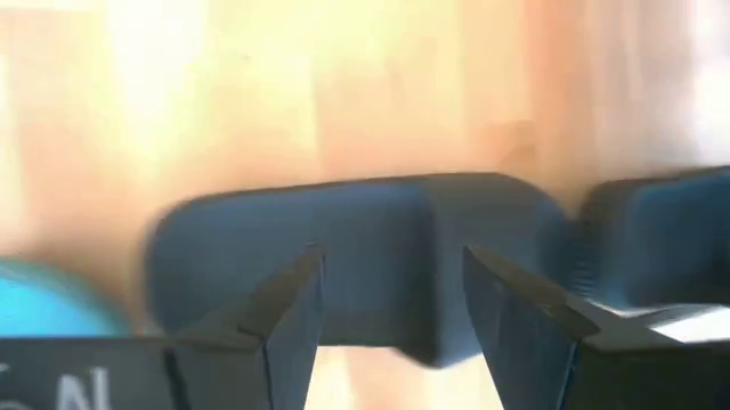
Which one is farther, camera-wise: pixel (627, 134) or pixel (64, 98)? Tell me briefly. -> Pixel (627, 134) is deeper.
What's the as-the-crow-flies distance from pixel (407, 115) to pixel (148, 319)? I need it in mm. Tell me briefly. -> Straight line: 178mm.
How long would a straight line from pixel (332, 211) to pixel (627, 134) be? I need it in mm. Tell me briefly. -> Roughly 223mm.
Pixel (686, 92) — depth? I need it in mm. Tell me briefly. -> That's 276mm.
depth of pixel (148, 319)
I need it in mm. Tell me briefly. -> Roughly 187mm from the viewpoint.
